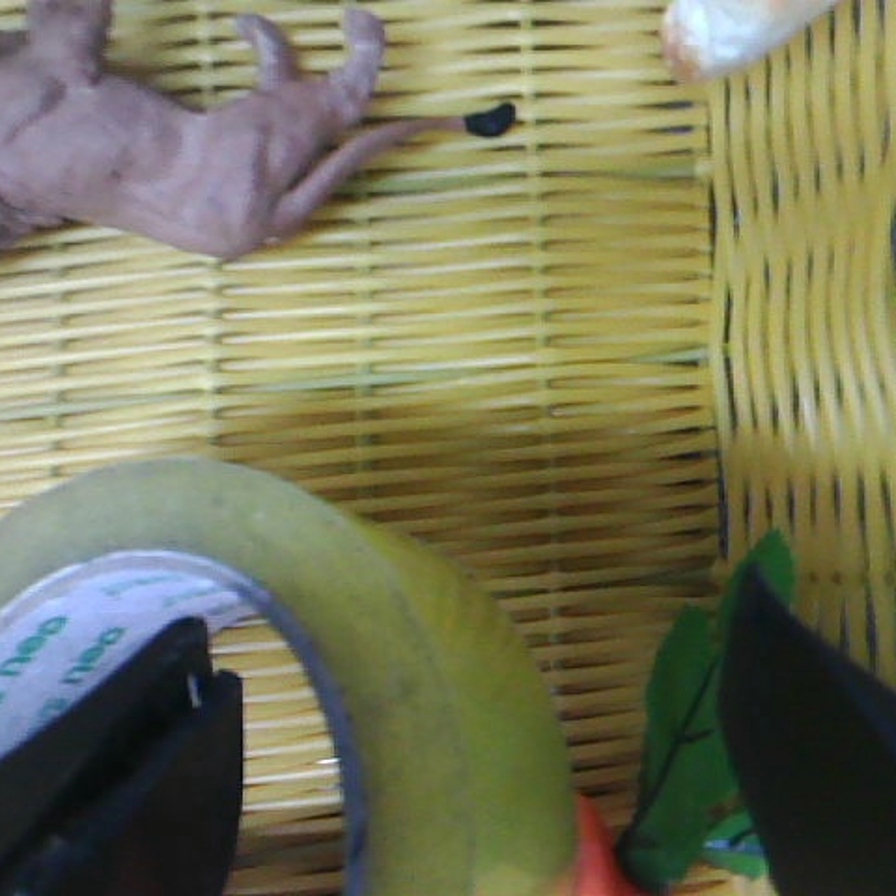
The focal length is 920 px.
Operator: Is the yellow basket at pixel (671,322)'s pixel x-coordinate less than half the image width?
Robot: no
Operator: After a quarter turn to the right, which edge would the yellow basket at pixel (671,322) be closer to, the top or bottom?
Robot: bottom
